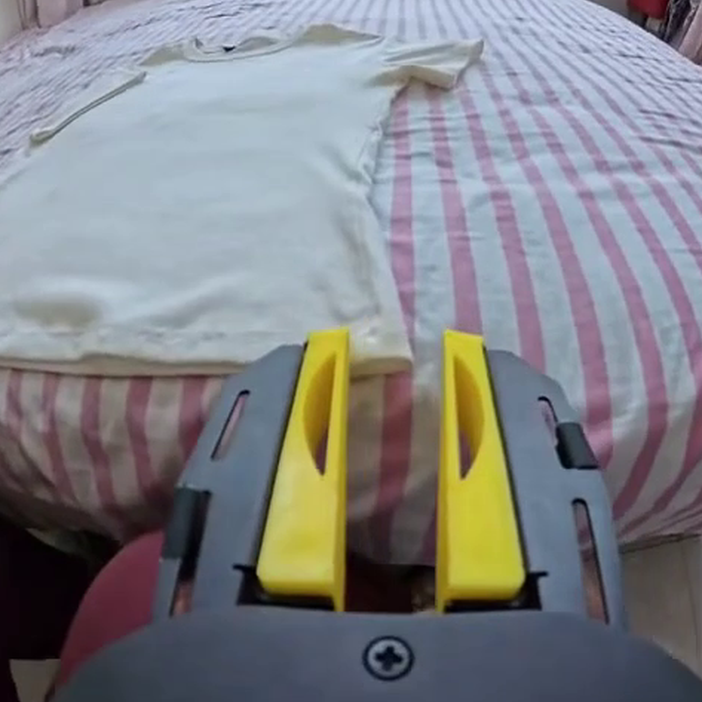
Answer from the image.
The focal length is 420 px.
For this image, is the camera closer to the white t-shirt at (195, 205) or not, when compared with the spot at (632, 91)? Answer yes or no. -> Yes
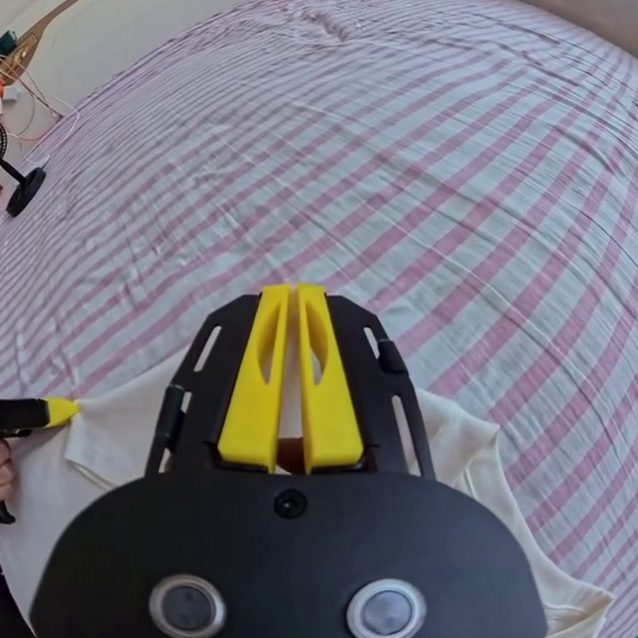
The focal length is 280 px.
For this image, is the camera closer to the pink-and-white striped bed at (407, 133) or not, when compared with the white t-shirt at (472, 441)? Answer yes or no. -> No
